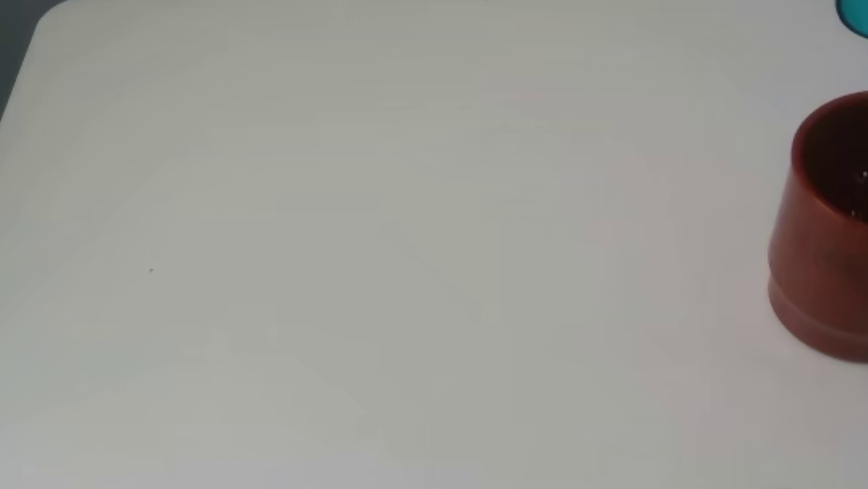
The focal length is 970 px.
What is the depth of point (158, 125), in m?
0.591
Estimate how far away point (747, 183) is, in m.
0.498
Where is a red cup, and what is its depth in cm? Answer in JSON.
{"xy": [836, 226], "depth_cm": 37.1}
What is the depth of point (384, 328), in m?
0.464
